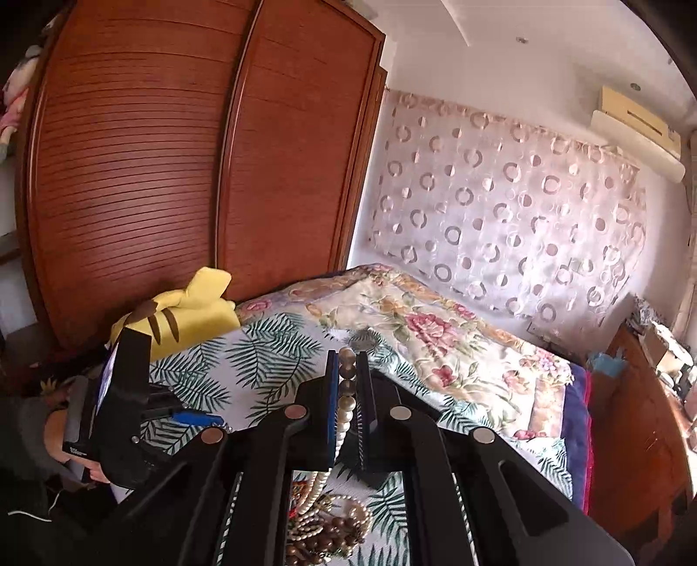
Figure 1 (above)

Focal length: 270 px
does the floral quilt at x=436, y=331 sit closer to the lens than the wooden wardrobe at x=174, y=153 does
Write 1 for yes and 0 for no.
0
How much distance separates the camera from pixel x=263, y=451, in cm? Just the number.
6.4
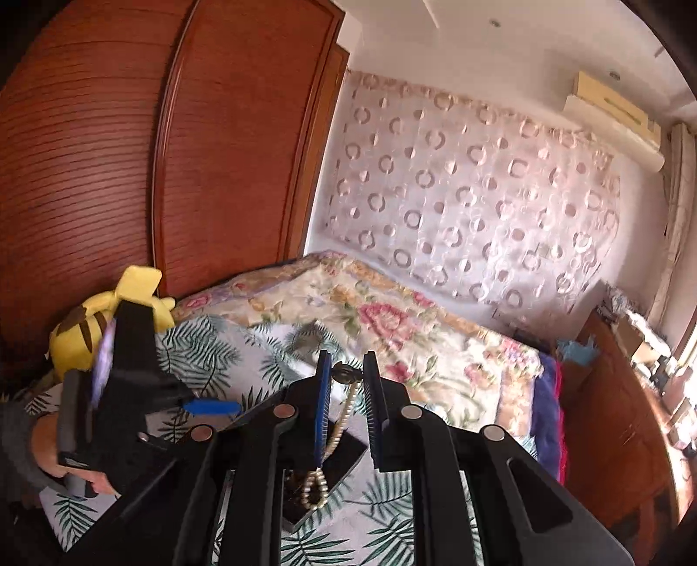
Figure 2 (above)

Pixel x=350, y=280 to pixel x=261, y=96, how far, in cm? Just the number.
95.9
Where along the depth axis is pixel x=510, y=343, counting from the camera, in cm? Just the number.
115.1
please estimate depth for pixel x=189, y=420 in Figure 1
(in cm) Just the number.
22.9
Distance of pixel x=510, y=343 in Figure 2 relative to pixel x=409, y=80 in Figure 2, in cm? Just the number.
195.4
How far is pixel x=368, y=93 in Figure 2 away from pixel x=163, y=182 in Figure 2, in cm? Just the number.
180.7
